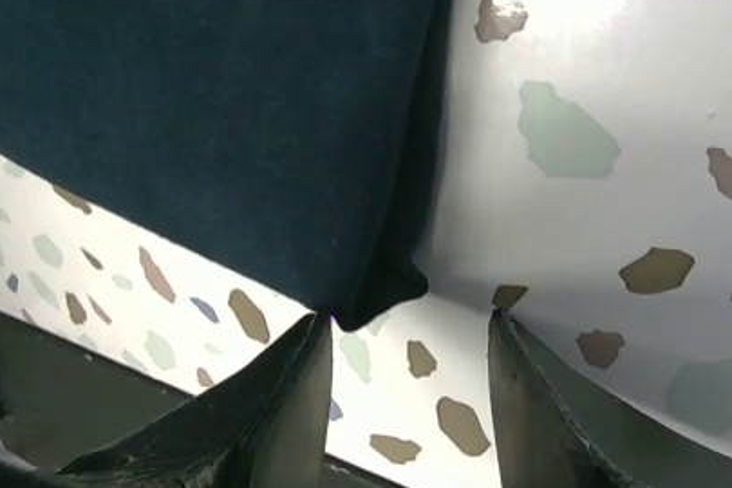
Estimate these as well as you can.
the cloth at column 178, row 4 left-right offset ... 5 cm to the left
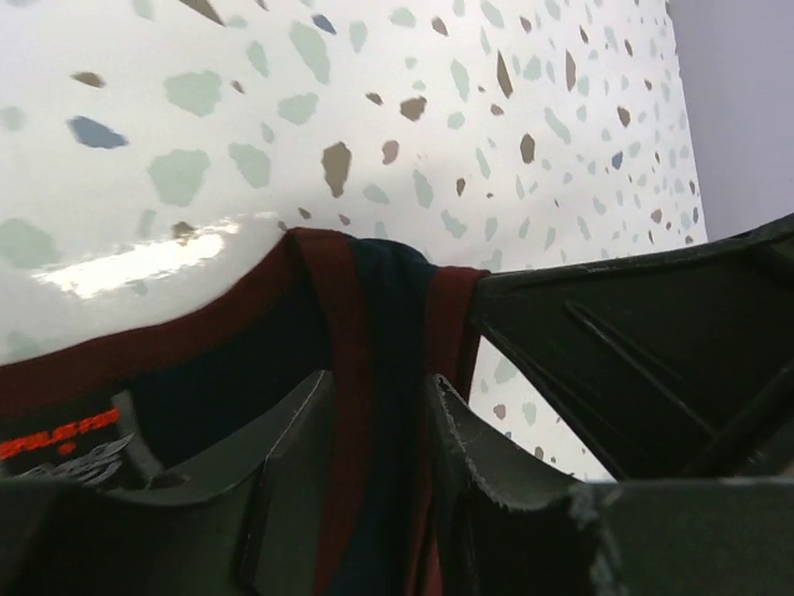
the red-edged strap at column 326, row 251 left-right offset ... 2 cm to the left
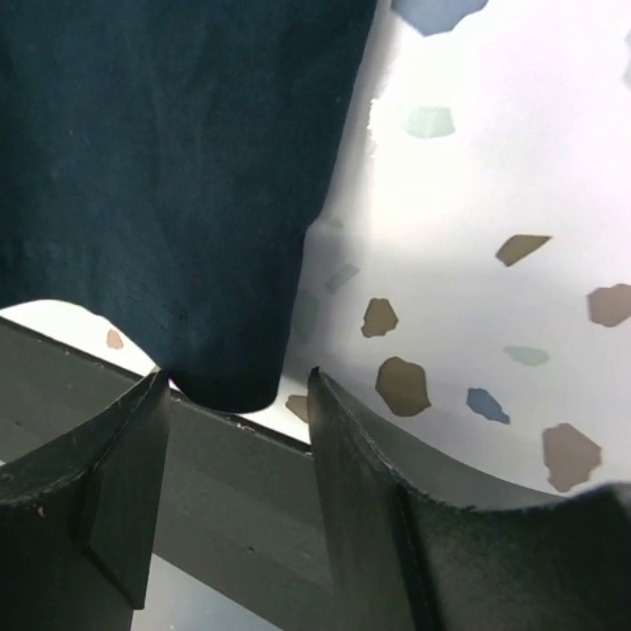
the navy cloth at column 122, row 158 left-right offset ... 3 cm to the left
